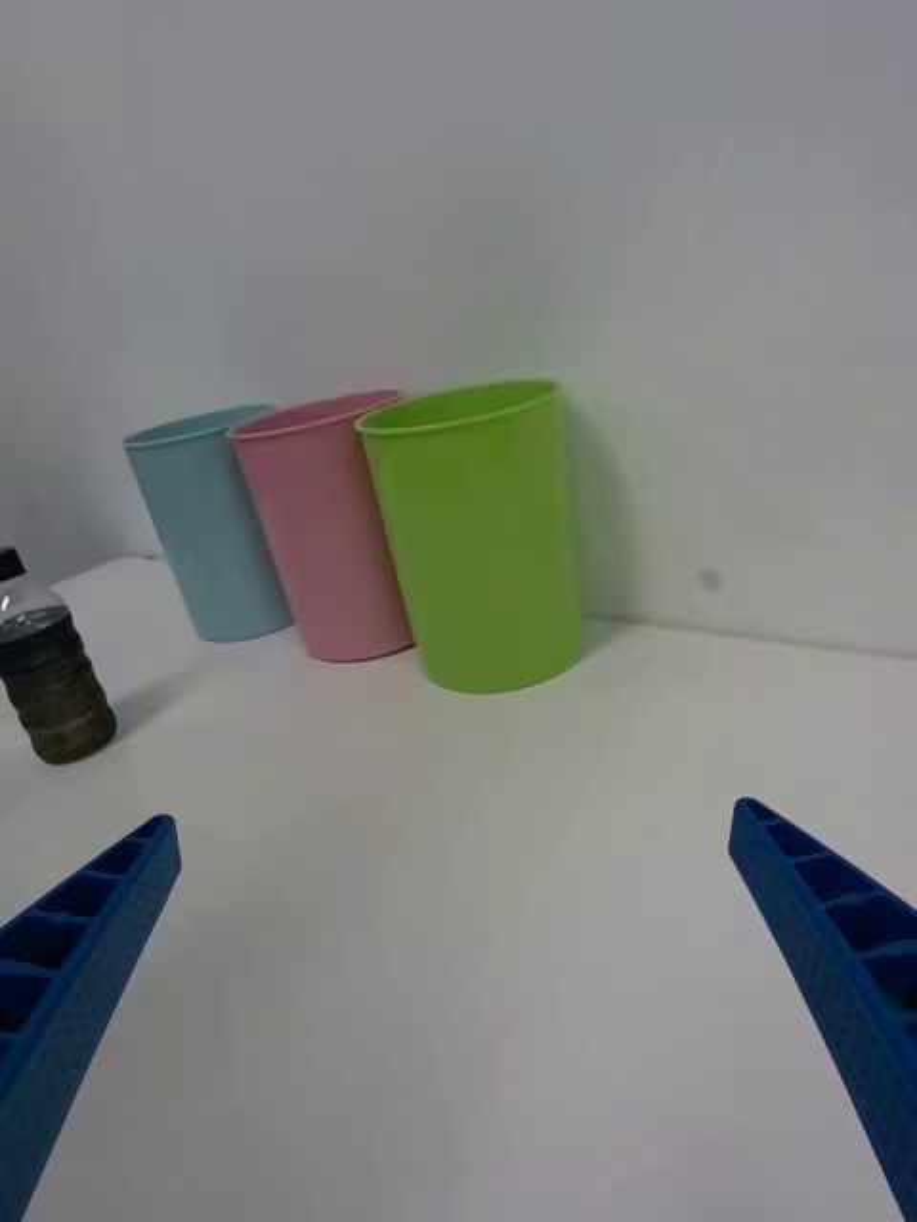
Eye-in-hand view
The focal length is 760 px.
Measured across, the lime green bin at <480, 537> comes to 14.0 centimeters.
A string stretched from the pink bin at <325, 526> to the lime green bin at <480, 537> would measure 15.5 centimeters.
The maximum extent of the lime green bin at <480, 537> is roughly 25.5 centimeters.
